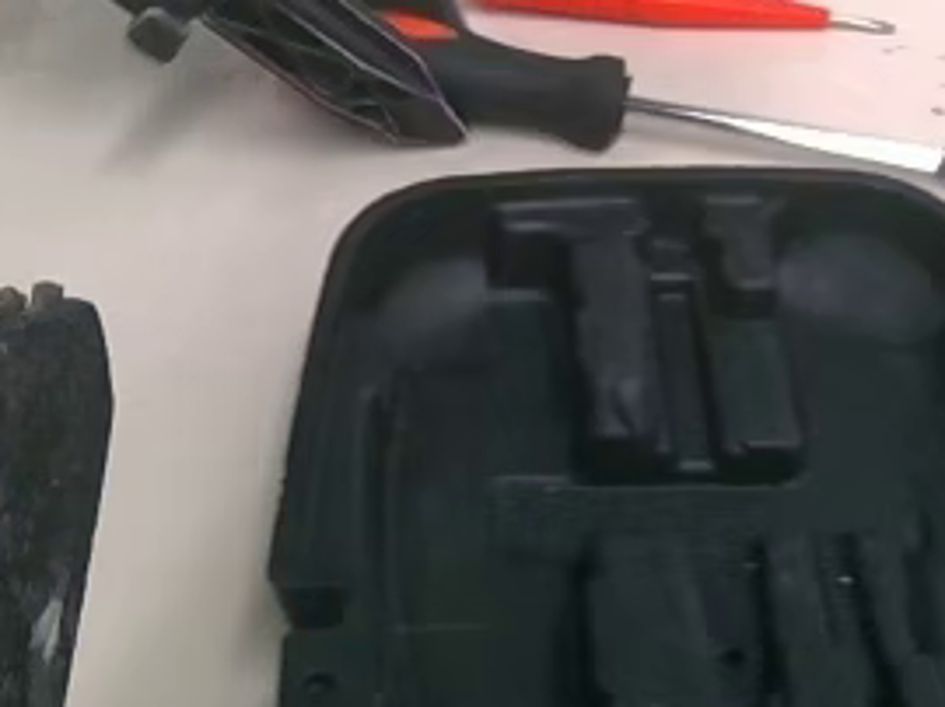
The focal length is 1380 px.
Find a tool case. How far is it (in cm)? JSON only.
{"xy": [789, 652], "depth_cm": 22.5}
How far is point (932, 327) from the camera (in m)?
0.283
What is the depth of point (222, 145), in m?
0.358
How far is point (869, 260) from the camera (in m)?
0.297
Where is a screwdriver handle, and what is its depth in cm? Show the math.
Position in the image: (565, 99)
Edge pixels: (426, 66), (624, 108)
Size in pixels = √((624 − 426)² + (108 − 66)²) = 202 px
True size ≈ 5.2 cm
Depth = focal length × true size ÷ size in pixels = 1380 × 5.2 ÷ 202 = 35.5 cm
